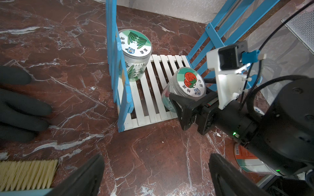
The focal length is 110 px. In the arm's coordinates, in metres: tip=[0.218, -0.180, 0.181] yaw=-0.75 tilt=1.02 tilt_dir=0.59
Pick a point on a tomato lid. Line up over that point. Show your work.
Tomato lid: at (186, 84)
Going straight down, the gripper lands at: (128, 161)
Gap right in the picture ≈ 0.098 m
Gap up in the picture ≈ 0.139 m
Picture right, in the arm's axes = (cos(yaw), sin(yaw)) = (cos(-0.75), sin(-0.75)) = (0.732, -0.682)
Picture up, in the arm's axes = (-sin(yaw), cos(yaw)) = (0.682, 0.732)
Move = gap right × picture right + gap up × picture up = 0.098 × (0.732, -0.682) + 0.139 × (0.682, 0.732) = (0.167, 0.035) m
Target = tip + move = (0.218, -0.180) + (0.167, 0.035) = (0.385, -0.145) m
Distance to move = √(0.167² + 0.035²) = 0.171 m
Lined up already (within 0.02 m)? 0.171 ≥ 0.02, so no
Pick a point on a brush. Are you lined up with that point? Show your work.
Brush: at (25, 175)
Going straight down, the gripper lands at: (128, 161)
Gap right in the picture ≈ -0.162 m
Gap up in the picture ≈ -0.017 m
Picture right, in the arm's axes = (cos(yaw), sin(yaw)) = (cos(-0.75), sin(-0.75)) = (0.732, -0.682)
Picture up, in the arm's axes = (-sin(yaw), cos(yaw)) = (0.682, 0.732)
Move = gap right × picture right + gap up × picture up = -0.162 × (0.732, -0.682) + (-0.017) × (0.682, 0.732) = (-0.130, 0.098) m
Target = tip + move = (0.218, -0.180) + (-0.130, 0.098) = (0.088, -0.082) m
Distance to move = √((-0.130)² + 0.098²) = 0.163 m
Lined up (within 0.02 m)? 0.163 ≥ 0.02, so no
